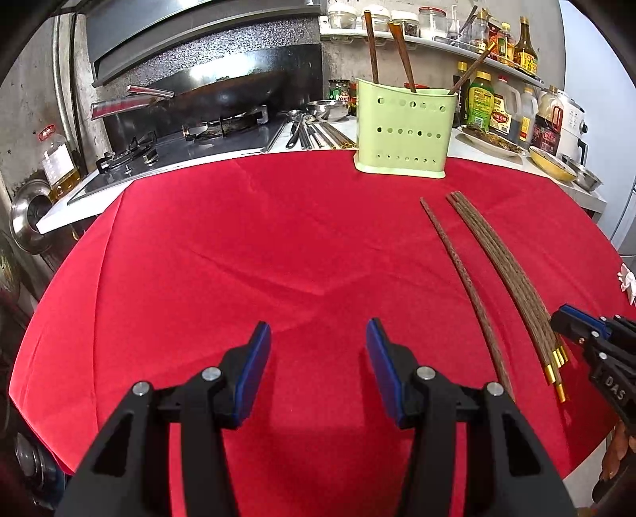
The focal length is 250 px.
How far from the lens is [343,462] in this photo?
100 millimetres

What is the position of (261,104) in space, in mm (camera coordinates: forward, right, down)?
(519, -144, -422)

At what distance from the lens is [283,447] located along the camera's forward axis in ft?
0.352

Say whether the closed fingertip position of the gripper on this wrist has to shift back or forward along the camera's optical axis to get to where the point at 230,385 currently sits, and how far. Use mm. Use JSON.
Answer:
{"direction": "back", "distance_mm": 57}

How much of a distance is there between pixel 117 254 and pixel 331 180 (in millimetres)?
298

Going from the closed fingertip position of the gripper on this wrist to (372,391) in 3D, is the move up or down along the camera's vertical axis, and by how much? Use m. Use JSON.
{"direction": "down", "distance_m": 0.038}

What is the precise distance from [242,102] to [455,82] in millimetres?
693

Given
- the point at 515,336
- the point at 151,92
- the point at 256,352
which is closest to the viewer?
the point at 256,352

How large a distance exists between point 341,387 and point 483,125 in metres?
0.943

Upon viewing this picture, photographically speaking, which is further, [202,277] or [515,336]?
[202,277]

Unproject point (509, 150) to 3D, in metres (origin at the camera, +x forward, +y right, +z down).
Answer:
(0.435, 0.499, -0.306)

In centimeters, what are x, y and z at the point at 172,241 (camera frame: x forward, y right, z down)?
(24.0, -16.2, -3.0)

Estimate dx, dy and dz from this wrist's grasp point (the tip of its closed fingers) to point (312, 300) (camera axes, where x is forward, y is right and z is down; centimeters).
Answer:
(4.7, -0.4, -1.1)

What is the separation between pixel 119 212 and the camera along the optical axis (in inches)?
12.21

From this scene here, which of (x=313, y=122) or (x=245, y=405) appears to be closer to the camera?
(x=245, y=405)

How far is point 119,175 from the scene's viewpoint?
469 millimetres

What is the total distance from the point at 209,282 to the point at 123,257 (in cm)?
14.9

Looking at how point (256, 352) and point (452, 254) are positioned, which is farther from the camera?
point (452, 254)

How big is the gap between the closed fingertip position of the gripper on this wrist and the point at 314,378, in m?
0.032

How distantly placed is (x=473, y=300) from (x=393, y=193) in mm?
170

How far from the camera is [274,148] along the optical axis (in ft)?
1.436

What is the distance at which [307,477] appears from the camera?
0.311ft

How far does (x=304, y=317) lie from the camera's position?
6.61 inches

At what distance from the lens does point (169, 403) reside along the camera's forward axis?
0.208 feet

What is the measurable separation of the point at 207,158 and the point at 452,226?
17.41 inches

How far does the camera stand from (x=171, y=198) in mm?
316

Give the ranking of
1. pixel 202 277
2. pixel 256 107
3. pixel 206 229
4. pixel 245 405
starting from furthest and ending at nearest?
1. pixel 256 107
2. pixel 206 229
3. pixel 202 277
4. pixel 245 405
